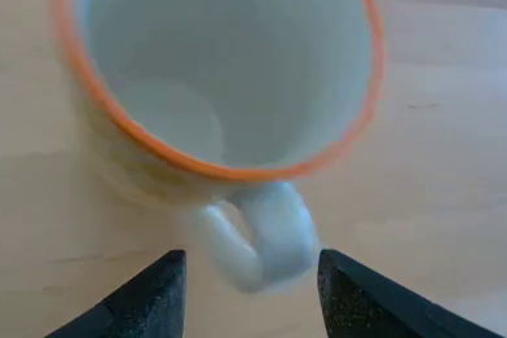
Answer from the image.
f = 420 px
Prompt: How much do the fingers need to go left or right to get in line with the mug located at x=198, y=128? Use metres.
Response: 0.017 left

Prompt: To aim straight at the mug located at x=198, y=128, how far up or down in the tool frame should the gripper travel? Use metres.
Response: 0.014 up

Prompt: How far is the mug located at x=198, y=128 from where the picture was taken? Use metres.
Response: 0.209

